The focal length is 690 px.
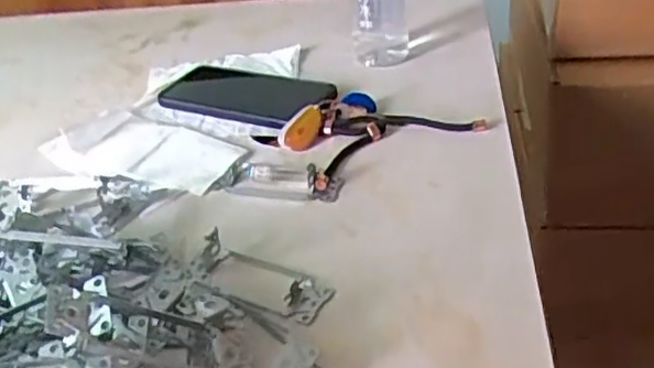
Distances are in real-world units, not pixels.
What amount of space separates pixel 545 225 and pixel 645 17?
29.1 centimetres

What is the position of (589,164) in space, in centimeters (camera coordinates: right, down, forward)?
(31.8, -2.3, 83.9)

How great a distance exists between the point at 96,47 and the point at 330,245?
461 millimetres

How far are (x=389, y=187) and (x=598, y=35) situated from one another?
0.50m

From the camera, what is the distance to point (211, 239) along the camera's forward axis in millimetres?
454

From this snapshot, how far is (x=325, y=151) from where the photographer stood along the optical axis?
561 millimetres

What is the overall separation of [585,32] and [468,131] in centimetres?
38.2

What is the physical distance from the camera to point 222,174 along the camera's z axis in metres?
0.54

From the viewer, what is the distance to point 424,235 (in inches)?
18.43

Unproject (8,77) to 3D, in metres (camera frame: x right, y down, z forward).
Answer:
(-0.338, -0.113, 0.735)

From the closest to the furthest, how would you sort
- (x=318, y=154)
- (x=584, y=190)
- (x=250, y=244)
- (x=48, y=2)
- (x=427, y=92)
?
(x=250, y=244) < (x=318, y=154) < (x=427, y=92) < (x=584, y=190) < (x=48, y=2)

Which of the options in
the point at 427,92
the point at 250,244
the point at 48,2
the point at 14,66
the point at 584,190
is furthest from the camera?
the point at 48,2

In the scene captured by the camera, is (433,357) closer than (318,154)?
Yes

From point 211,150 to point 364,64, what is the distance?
0.19 m

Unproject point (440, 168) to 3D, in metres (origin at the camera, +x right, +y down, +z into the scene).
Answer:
(0.086, -0.012, 0.524)

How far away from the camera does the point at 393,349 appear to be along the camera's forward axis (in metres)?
0.38

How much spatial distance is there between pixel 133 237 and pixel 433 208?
20.8cm

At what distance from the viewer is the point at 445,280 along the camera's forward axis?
0.42m

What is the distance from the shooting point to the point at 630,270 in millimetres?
936

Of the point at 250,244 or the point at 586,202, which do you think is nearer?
the point at 250,244

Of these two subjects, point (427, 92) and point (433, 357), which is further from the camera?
point (427, 92)

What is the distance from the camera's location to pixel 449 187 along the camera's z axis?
19.85 inches

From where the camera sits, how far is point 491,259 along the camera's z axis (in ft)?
1.42
